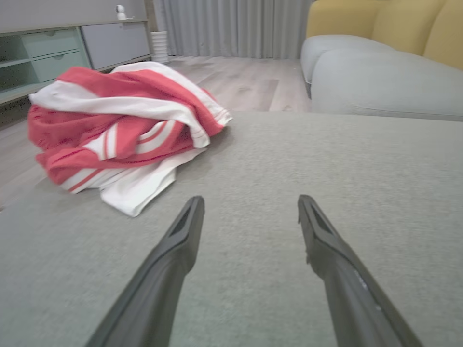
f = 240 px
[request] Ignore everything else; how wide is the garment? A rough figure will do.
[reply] 7 inches
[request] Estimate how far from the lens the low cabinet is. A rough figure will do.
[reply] 54 inches
